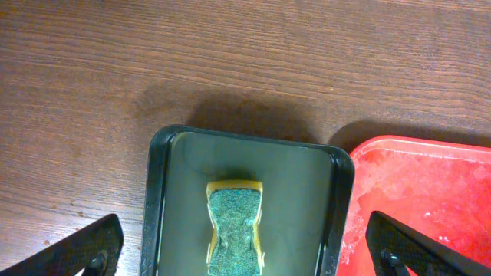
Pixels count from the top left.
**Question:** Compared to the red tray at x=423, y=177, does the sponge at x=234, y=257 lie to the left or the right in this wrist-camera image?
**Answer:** Left

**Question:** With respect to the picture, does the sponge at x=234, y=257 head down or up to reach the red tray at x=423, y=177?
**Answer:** Up

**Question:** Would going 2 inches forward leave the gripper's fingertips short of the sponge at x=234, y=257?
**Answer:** Yes

